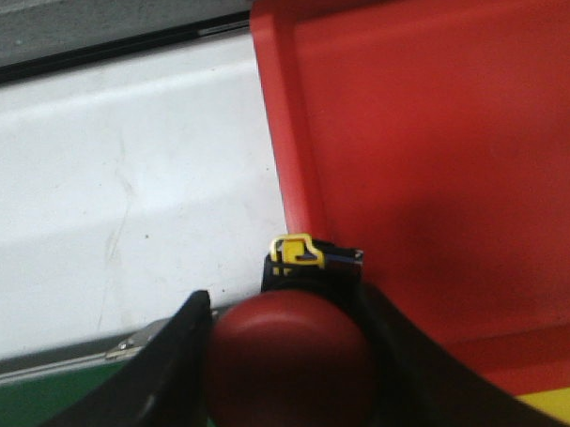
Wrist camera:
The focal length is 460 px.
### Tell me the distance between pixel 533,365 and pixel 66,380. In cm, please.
23.7 centimetres

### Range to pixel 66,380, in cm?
22.5 centimetres

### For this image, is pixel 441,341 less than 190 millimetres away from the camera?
No

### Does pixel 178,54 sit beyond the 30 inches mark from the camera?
No

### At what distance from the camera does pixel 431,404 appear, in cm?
6.7 centimetres

